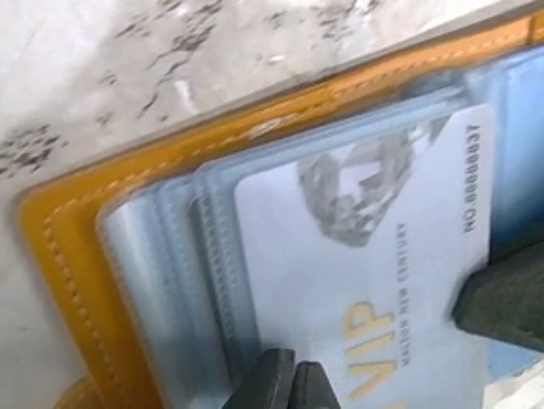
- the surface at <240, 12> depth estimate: 123 millimetres
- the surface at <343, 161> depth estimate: 133 millimetres
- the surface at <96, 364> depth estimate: 136 millimetres
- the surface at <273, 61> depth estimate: 130 millimetres
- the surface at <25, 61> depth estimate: 112 millimetres
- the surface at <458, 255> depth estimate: 155 millimetres
